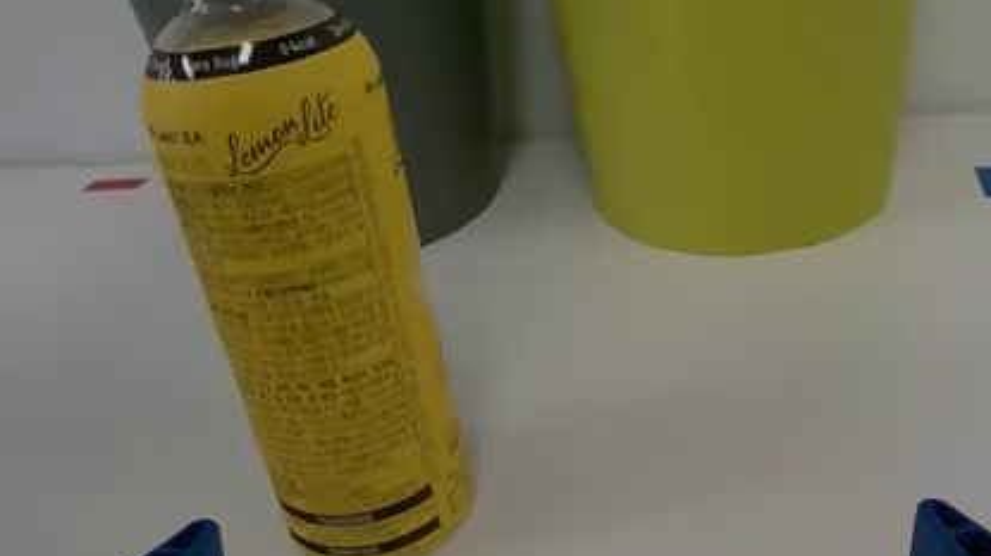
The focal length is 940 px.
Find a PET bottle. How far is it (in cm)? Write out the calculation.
Location: (302, 261)
Edge pixels: (185, 240), (406, 190)
Apparent size = √((406 − 185)² + (240 − 190)²) = 227 px
True size ≈ 6.0 cm
Depth = focal length × true size ÷ apparent size = 940 × 6.0 ÷ 227 = 24.8 cm
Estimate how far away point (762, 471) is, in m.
0.317
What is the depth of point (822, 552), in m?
0.282
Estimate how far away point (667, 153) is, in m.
0.435
